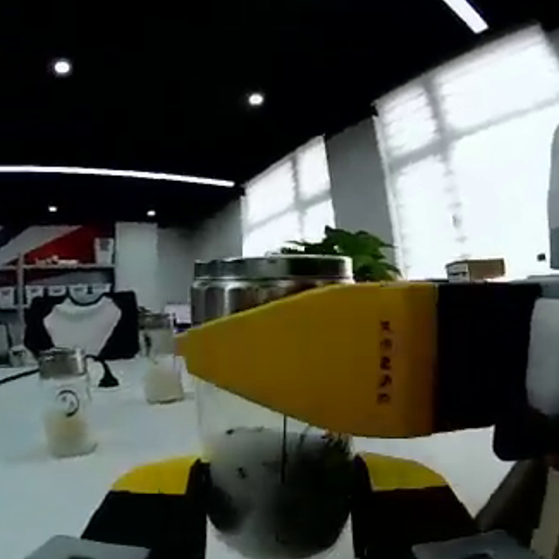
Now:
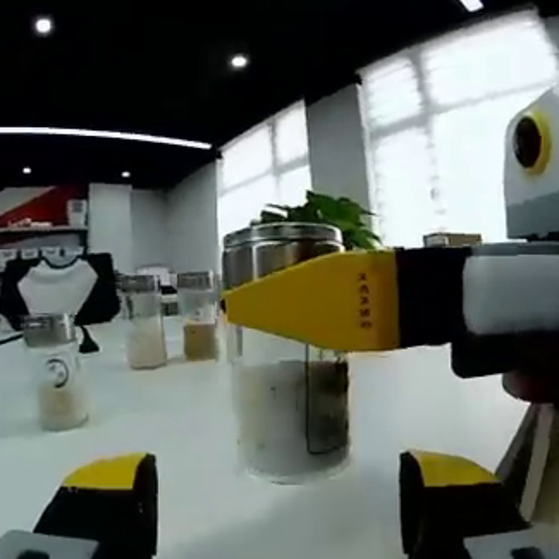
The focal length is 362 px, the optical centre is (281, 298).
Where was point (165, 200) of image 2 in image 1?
[191, 239]
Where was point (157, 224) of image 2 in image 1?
[184, 263]
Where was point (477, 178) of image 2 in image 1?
[496, 202]
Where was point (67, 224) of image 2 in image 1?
[95, 262]
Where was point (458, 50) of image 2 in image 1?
[469, 73]
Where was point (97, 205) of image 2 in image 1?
[123, 244]
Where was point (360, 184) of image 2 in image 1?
[382, 217]
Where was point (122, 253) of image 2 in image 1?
[149, 291]
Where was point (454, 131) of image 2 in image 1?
[472, 156]
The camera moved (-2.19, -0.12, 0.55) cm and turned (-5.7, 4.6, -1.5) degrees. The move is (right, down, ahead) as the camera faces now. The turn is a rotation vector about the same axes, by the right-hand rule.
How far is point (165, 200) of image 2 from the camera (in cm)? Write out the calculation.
Same point in image 1: (191, 239)
Lens distortion: too large to triangulate
Depth by eye ≈ 554.2 cm
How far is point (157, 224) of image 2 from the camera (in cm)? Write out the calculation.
Same point in image 1: (184, 263)
Lens distortion: too large to triangulate
Depth by eye ≈ 540.1 cm
